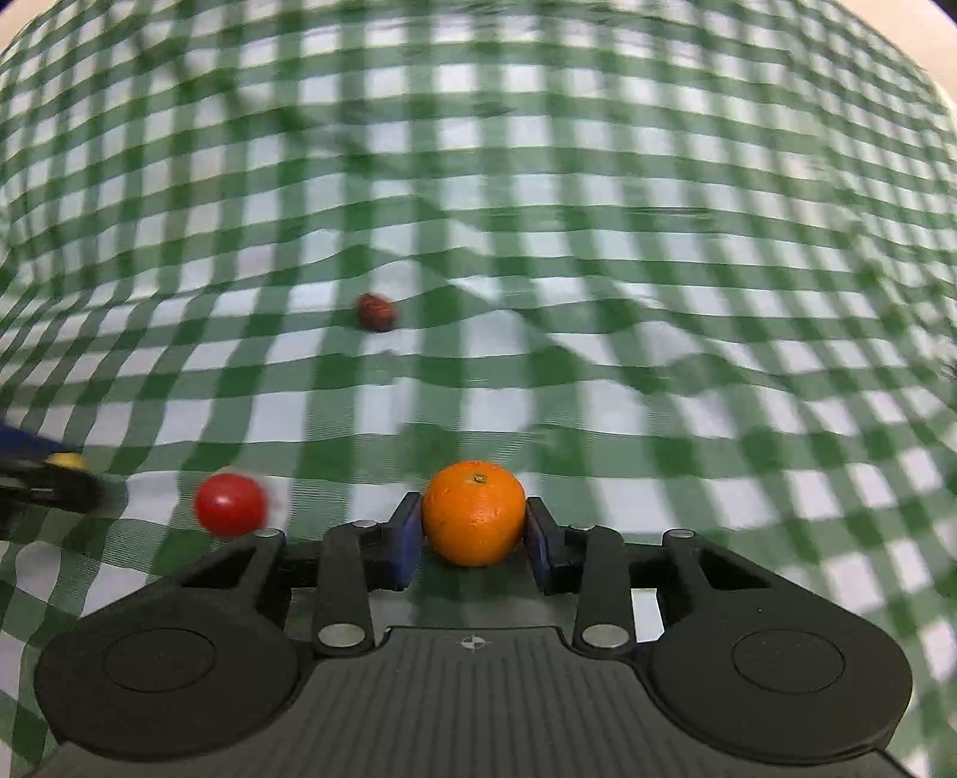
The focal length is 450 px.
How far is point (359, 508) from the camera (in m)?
0.175
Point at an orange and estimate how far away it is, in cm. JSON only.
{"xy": [473, 503], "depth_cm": 12.7}
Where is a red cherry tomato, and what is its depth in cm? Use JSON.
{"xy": [231, 503], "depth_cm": 15.2}
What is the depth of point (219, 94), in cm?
29.5
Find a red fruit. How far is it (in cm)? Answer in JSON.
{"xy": [377, 314], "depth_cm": 26.3}
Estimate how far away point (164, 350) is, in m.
0.251
